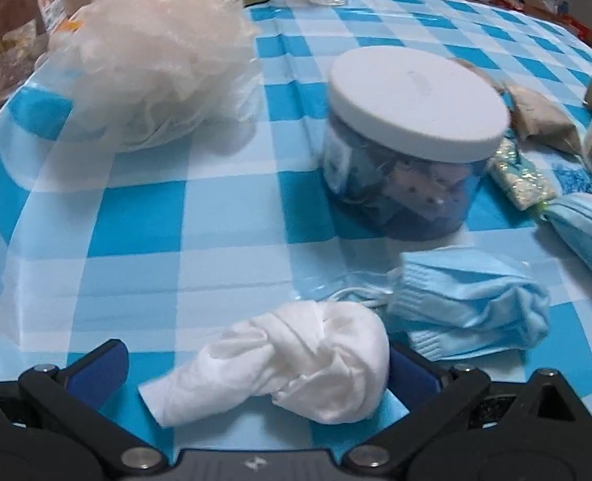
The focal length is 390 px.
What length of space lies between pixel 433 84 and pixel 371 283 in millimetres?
107

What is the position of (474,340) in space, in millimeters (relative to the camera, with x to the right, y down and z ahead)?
(80, 43, 155)

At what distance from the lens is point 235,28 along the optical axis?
0.212 metres

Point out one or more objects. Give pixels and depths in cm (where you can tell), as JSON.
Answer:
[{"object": "white knotted cloth", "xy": [291, 371], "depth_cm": 12.5}, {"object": "crumpled blue face mask", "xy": [473, 306], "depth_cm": 15.3}, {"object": "white mesh bath pouf", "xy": [161, 59]}]

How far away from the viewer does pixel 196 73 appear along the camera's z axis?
0.201m

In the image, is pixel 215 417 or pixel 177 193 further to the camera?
pixel 177 193

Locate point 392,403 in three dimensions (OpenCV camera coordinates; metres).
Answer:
(0.042, 0.068, 0.150)

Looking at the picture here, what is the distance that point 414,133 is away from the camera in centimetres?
15.3

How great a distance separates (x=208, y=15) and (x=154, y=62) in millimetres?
44

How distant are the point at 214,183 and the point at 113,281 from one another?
0.275 ft

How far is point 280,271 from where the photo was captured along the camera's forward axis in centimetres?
19.0

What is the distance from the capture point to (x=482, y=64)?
367 mm

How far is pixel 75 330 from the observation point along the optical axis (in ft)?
0.531

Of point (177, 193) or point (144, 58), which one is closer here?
point (144, 58)

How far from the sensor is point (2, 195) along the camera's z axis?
0.594 feet

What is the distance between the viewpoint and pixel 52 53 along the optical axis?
18.8 centimetres

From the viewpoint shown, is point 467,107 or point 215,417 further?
point 467,107

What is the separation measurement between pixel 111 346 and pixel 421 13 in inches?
21.68
